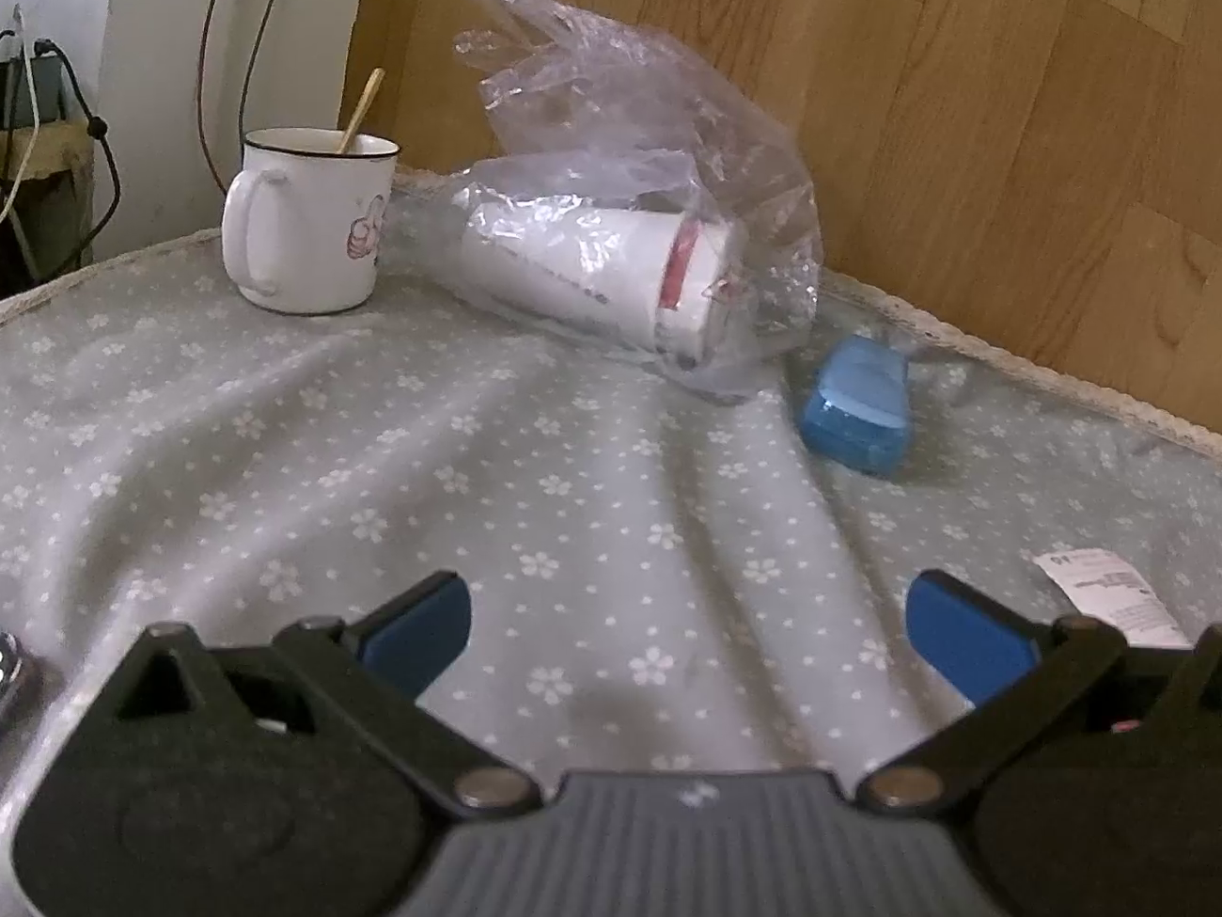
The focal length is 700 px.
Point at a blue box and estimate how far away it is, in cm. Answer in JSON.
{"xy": [860, 408], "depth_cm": 32.0}
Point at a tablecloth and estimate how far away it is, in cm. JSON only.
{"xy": [399, 446], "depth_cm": 22.6}
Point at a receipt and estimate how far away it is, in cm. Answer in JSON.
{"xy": [1109, 596], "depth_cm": 24.8}
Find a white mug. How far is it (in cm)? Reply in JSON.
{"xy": [305, 234], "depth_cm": 28.7}
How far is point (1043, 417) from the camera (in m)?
0.450
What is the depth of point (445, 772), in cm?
6.0
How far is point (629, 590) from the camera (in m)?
0.201
